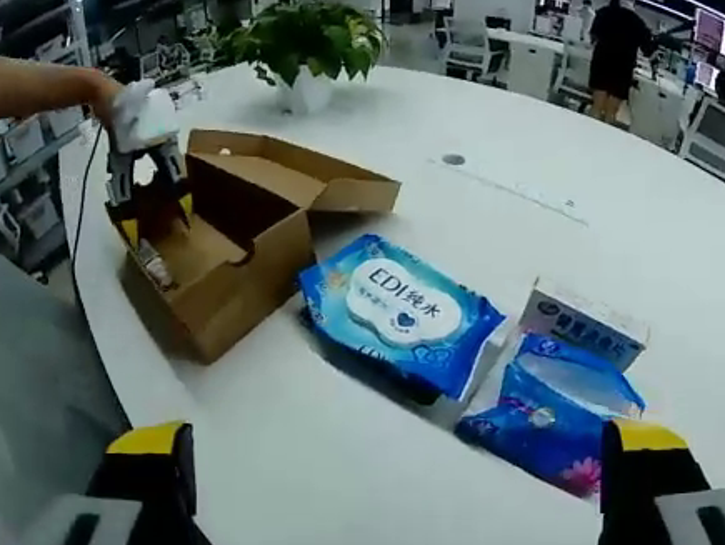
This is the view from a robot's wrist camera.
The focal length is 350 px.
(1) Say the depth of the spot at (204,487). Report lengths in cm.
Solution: Approximately 22.6 centimeters
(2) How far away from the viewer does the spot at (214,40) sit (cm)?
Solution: Approximately 470.9 centimeters
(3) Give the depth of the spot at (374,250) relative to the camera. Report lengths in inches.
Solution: Approximately 14.1 inches
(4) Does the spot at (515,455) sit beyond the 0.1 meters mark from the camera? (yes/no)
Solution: Yes
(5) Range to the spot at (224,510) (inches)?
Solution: Approximately 8.4 inches
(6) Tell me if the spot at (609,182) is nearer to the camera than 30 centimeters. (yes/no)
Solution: No
